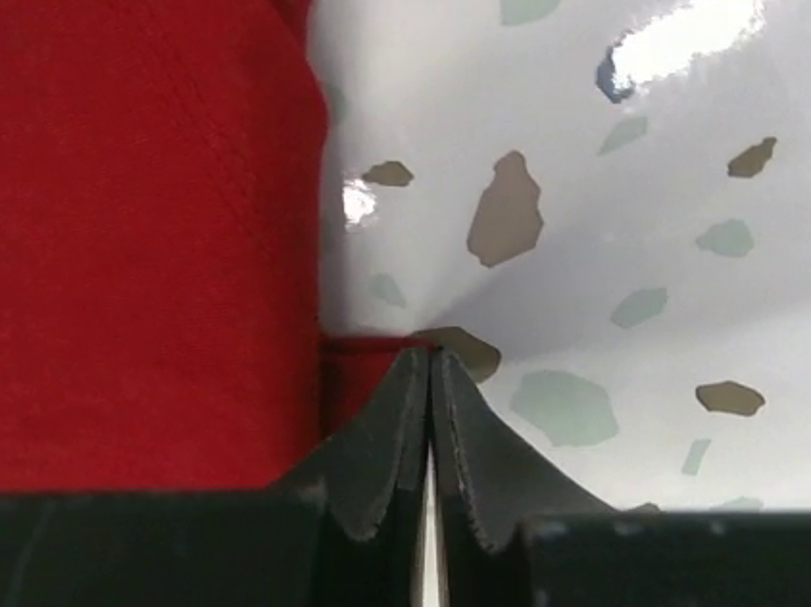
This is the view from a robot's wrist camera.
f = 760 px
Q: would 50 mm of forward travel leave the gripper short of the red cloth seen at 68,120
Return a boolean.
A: false
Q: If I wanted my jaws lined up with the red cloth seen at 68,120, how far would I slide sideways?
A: Something like 0.064 m to the left.
